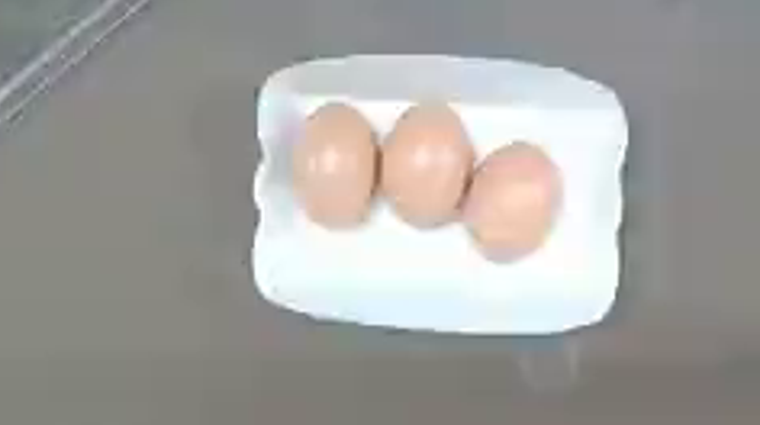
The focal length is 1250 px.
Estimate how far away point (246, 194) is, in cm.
61.1
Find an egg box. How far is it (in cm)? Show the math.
Position in the image: (378, 272)
Edge pixels: (255, 186), (619, 201)
Apparent size = sqrt((619 - 255)^2 + (201 - 186)^2) = 364 px
Physical size ≈ 17.4 cm
Distance from the camera = focal length * physical size / apparent size = 1250 * 17.4 / 364 = 59.8 cm
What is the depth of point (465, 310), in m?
0.60
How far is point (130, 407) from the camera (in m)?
0.62
